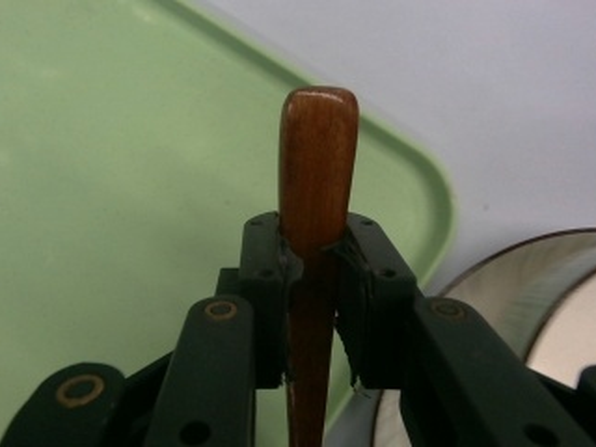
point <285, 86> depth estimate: 7.5in
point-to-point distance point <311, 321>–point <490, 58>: 6.6in
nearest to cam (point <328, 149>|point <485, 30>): point <328, 149>
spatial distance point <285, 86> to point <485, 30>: 3.8in
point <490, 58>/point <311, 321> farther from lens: point <490, 58>
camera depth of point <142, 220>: 7.6in
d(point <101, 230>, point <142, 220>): 0.8in
